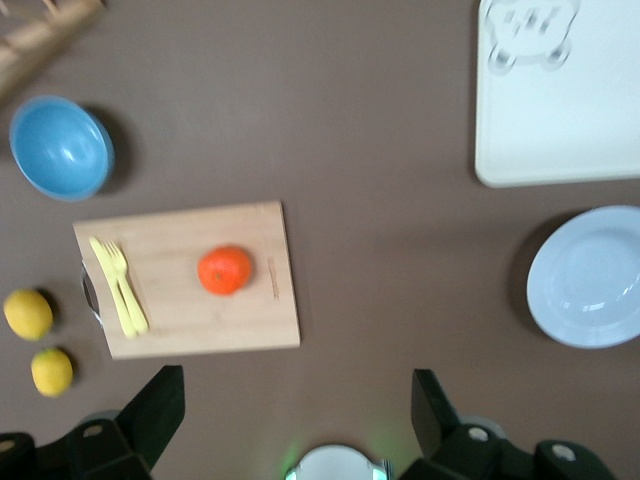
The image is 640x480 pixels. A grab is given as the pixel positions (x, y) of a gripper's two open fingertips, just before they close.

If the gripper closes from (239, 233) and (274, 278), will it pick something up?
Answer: No

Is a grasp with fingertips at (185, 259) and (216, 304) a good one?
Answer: No

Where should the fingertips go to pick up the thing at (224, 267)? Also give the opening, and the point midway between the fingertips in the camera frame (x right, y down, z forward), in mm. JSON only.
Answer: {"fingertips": [[202, 249], [249, 288]], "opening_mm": 90, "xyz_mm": [-145, 37, 580]}

